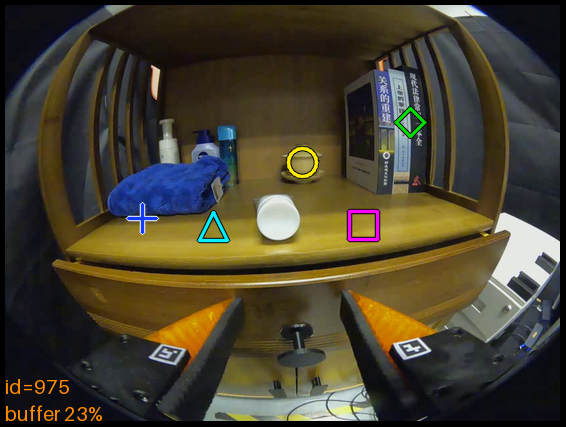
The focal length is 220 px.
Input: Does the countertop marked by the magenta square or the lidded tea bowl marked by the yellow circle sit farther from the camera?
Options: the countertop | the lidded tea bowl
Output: the lidded tea bowl
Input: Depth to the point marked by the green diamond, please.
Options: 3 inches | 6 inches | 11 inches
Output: 11 inches
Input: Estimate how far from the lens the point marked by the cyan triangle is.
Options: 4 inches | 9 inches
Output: 9 inches
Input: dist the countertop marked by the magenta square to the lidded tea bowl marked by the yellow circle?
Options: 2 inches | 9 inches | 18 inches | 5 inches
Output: 9 inches
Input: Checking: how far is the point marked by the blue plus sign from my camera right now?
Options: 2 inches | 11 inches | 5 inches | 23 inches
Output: 11 inches
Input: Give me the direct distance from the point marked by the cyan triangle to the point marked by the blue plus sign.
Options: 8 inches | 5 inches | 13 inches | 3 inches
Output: 5 inches
